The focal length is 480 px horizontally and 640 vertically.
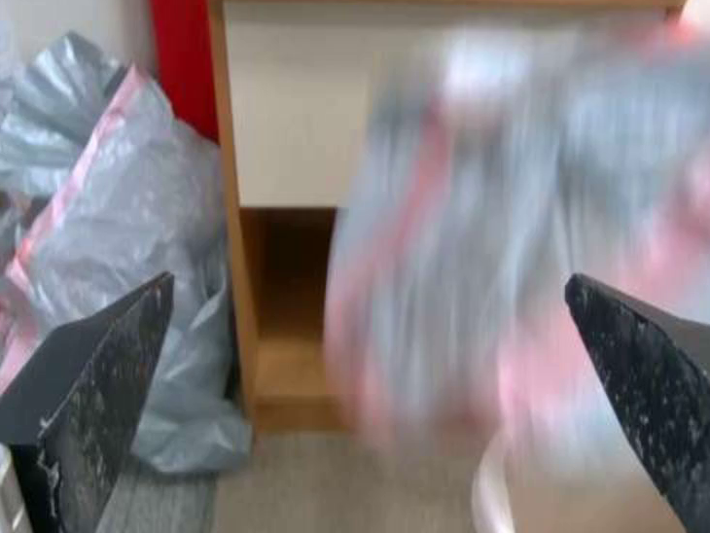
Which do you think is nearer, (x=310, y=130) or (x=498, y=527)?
(x=498, y=527)

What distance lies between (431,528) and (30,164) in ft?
2.245

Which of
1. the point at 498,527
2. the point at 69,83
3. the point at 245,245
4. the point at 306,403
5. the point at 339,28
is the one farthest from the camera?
the point at 69,83

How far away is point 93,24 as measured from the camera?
35.41 inches

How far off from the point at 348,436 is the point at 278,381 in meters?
0.113

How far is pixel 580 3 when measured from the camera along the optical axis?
0.376 metres

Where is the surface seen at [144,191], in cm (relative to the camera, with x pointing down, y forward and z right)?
(-6.7, 54.5, -24.9)

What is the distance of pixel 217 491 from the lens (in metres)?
0.574

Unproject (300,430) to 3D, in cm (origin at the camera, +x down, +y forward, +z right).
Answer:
(16.5, 63.1, -7.4)

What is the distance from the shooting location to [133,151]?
55.6 cm

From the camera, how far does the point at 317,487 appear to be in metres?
0.586

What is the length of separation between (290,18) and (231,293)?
10.81 inches

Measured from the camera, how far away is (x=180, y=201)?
1.809ft

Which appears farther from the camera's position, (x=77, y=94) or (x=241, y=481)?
(x=77, y=94)

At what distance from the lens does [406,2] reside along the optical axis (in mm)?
377

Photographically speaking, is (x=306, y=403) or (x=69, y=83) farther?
(x=69, y=83)

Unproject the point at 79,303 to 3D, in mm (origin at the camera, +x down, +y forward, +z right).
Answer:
(32, 513, -311)

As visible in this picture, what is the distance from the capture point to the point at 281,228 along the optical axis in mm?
814

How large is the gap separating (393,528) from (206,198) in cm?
37.2

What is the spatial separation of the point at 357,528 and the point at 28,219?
609mm

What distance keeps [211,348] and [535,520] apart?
0.373 m

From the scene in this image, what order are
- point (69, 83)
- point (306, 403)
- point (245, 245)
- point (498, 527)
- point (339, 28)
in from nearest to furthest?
point (498, 527)
point (339, 28)
point (245, 245)
point (306, 403)
point (69, 83)

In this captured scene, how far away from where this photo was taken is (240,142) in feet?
1.394
